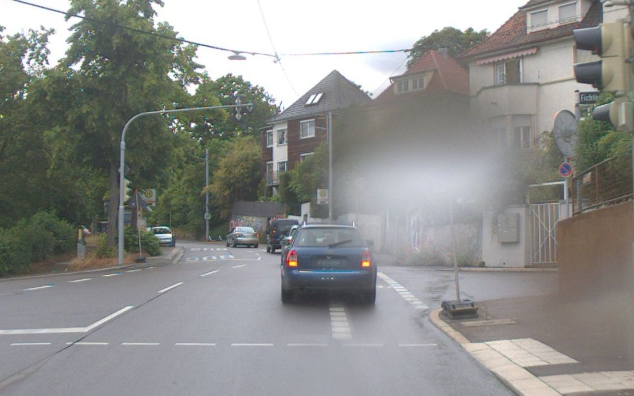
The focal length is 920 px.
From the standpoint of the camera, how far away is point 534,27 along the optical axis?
162ft

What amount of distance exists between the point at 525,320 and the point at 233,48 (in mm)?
16540

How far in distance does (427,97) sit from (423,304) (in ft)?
195

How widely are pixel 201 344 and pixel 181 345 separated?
245 millimetres

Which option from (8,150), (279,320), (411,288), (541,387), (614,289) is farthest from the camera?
(8,150)

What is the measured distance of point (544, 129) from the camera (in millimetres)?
47631

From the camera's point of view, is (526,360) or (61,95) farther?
(61,95)

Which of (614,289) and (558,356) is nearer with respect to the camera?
(558,356)

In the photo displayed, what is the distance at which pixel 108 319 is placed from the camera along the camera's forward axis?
46.0 feet

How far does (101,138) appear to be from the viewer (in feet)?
125

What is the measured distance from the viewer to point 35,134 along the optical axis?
1588 inches

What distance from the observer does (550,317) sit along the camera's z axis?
42.3ft

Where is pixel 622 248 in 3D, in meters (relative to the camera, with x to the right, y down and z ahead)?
(4.13, 0.65, 12.43)

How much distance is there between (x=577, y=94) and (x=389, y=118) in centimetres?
3187

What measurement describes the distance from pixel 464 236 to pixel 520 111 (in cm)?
1803

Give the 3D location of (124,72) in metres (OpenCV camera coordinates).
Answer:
(-7.78, -4.84, 37.75)

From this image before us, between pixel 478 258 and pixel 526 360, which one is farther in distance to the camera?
pixel 478 258

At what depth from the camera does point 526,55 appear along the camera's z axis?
48.9 m

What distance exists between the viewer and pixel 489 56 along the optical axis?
5028 cm

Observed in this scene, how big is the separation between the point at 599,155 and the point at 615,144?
270cm

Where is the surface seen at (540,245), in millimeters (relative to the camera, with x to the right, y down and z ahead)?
(7247, 1483, 29815)

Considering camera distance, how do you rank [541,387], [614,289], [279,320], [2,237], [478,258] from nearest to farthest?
[541,387]
[614,289]
[279,320]
[478,258]
[2,237]

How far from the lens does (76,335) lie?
482 inches
